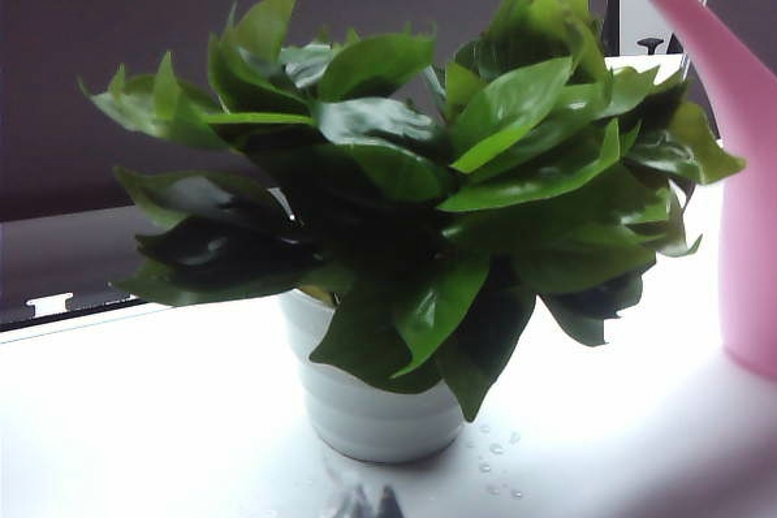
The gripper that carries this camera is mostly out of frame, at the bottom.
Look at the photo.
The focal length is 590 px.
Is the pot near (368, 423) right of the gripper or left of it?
Left.

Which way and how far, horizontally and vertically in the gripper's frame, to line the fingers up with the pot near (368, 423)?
Left by 0.029 m; down by 0.180 m.

